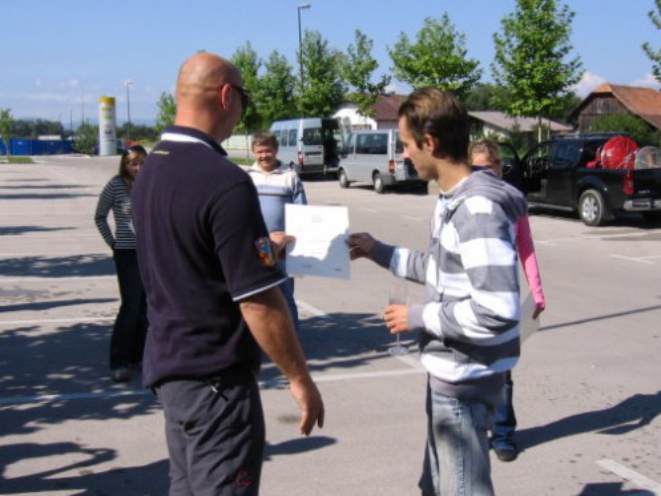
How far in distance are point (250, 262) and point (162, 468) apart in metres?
2.48

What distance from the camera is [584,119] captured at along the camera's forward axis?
230ft

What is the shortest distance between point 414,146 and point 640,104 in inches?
2811

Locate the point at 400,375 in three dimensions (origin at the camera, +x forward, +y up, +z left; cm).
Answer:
(611, -101, -56)

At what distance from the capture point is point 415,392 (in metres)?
5.67

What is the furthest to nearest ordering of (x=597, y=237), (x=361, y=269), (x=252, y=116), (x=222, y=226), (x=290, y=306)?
(x=252, y=116)
(x=597, y=237)
(x=361, y=269)
(x=290, y=306)
(x=222, y=226)

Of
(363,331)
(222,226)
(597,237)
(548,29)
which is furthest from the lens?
(548,29)

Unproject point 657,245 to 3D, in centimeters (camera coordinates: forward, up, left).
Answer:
(1383, 5, -592)

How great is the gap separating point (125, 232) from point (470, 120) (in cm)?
396

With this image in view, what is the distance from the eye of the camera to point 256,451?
2503 millimetres

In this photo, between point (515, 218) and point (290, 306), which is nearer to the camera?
point (515, 218)

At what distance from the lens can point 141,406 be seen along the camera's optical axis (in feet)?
17.9

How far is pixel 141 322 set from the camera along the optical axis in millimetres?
6073

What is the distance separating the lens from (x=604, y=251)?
13.2 m

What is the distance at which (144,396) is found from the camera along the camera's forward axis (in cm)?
566

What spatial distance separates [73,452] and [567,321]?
5.28m

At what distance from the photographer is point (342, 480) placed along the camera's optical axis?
4.20m

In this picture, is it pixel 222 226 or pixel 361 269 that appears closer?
pixel 222 226

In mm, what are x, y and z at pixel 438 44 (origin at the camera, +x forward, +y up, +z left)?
(33441, 8882, -4704)

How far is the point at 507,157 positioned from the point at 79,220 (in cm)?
1075

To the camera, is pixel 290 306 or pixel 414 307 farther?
pixel 290 306

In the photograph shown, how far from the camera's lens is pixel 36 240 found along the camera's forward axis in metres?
15.3

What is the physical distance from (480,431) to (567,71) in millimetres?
25461
